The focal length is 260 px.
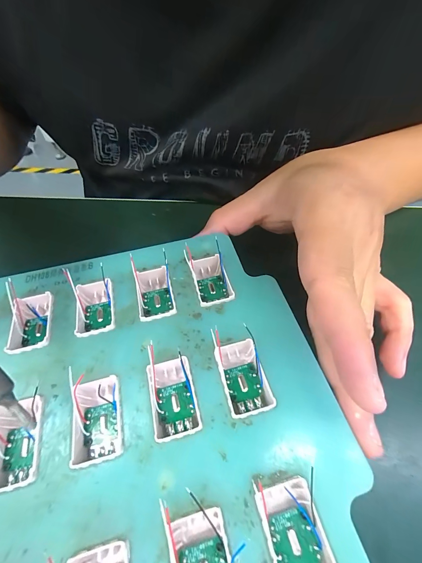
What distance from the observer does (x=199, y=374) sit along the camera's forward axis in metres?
0.119

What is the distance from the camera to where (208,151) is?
19.2 cm

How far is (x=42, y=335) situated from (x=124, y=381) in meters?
0.058

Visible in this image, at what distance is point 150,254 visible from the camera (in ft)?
0.526

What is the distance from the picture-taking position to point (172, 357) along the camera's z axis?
0.405 ft

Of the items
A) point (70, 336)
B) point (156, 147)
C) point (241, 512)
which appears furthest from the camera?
point (156, 147)

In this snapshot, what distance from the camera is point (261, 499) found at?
0.093 metres

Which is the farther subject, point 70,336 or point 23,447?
point 70,336

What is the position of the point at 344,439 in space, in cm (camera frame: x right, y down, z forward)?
(5.3, 6.2, 10.3)

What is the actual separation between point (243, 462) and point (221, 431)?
0.043 ft

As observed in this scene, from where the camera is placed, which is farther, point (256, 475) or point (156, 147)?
point (156, 147)

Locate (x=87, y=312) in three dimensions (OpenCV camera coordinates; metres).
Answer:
(-0.069, 0.018, 0.146)

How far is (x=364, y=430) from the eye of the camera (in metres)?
0.103

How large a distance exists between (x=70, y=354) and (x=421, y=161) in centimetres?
29.4

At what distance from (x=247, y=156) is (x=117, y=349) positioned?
164mm

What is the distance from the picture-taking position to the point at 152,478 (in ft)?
0.319

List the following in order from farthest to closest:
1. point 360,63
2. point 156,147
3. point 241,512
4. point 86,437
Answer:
1. point 156,147
2. point 360,63
3. point 86,437
4. point 241,512

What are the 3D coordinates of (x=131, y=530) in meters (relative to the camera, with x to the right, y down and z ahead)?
(-0.027, 0.085, 0.089)

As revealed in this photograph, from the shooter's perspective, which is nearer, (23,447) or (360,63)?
(23,447)

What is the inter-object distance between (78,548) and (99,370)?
0.059 metres

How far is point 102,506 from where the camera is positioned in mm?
93

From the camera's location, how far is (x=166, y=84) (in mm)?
184

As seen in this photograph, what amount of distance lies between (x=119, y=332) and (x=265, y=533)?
0.098 meters
